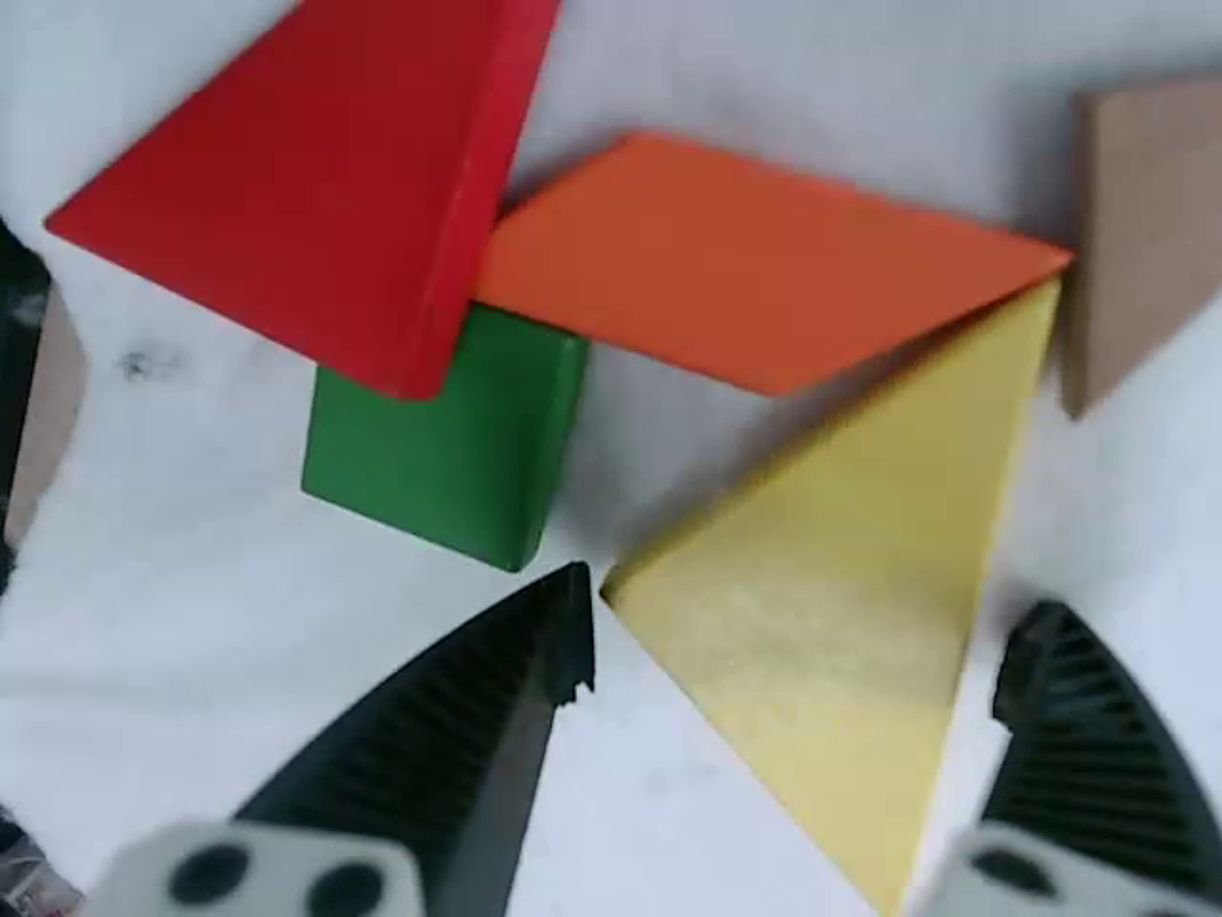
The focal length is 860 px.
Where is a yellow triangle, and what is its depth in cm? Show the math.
Position in the image: (808, 610)
Edge pixels: (686, 524), (976, 598)
Apparent span = sqrt((976 - 686)**2 + (598 - 524)**2) = 299 px
True span ~ 3.7 cm
Depth = focal length * true span / apparent span = 860 * 3.7 / 299 = 10.6 cm
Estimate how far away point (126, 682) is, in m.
0.15
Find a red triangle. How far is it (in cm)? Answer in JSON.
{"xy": [316, 195], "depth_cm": 10.1}
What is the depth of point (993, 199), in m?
0.10
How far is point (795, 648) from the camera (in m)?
0.11
